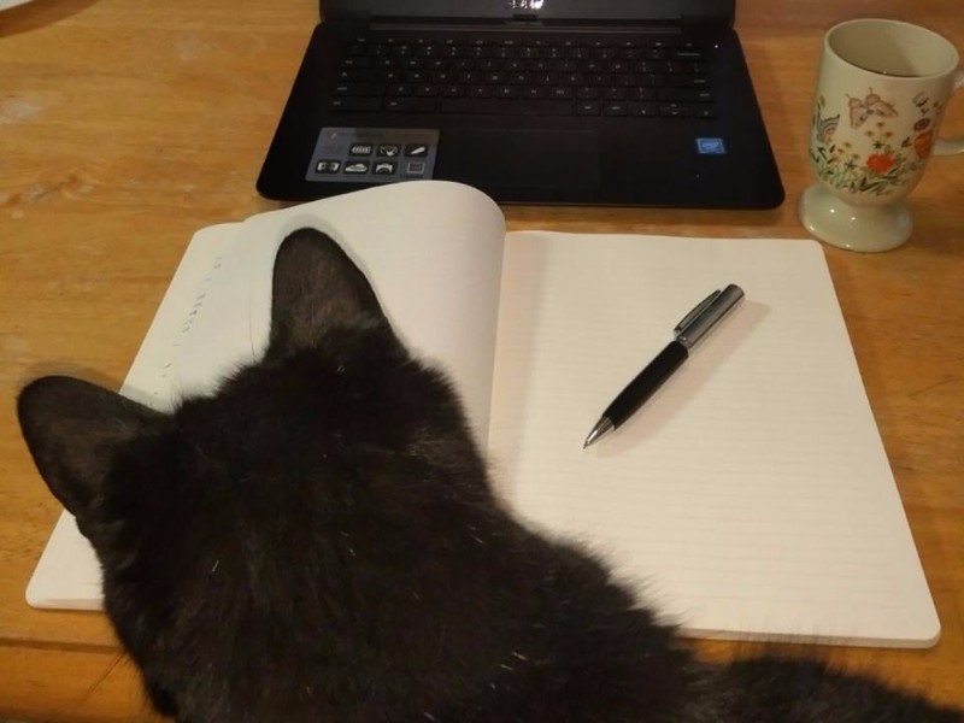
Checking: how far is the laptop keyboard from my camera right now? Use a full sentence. The depth of the laptop keyboard is 94.0cm.
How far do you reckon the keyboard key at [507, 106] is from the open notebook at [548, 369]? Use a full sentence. distance from the keyboard key at [507, 106] to the open notebook at [548, 369] is roughly 24.3cm
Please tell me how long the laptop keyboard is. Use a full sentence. The overall length of the laptop keyboard works out to 25.8cm.
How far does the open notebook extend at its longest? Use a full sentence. In real life, the open notebook is about 42.0cm long.
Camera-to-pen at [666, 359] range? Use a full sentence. The pen at [666, 359] sits 74.7cm from the camera.
